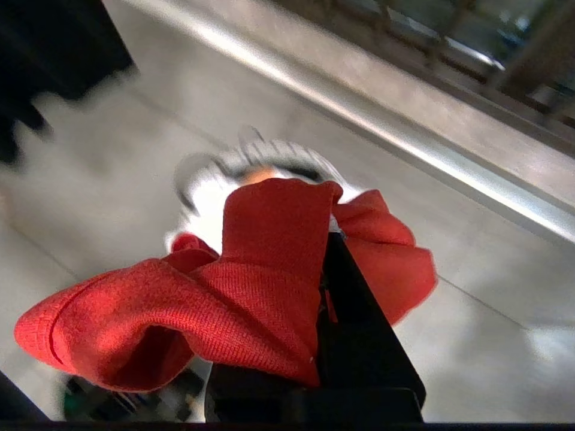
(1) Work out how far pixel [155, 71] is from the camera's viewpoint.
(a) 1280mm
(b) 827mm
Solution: a
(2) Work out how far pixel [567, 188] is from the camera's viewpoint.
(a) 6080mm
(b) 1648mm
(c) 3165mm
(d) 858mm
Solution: d
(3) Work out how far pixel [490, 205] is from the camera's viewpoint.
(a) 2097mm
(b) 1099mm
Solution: b
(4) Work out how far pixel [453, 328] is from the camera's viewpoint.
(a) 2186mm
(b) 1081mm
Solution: b
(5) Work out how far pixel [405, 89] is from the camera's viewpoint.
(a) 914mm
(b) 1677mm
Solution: a
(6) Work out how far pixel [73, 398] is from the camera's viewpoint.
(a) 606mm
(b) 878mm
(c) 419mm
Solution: b
